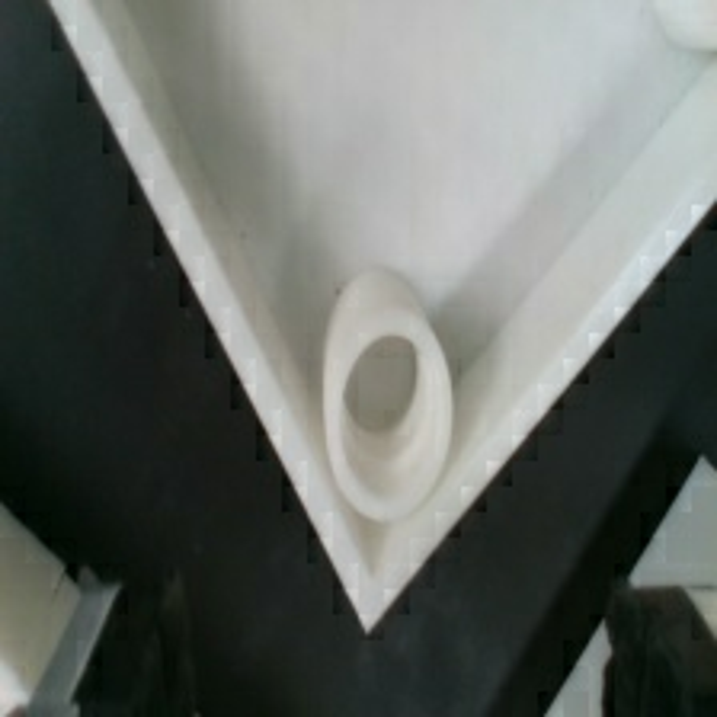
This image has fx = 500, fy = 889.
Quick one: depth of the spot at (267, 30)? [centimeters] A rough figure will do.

About 13 centimeters

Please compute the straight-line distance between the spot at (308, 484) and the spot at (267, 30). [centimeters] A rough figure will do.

About 7 centimeters

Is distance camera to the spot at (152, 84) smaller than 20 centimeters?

Yep

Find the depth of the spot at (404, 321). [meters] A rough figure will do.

About 0.12 meters

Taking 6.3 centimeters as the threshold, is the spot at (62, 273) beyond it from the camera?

Yep

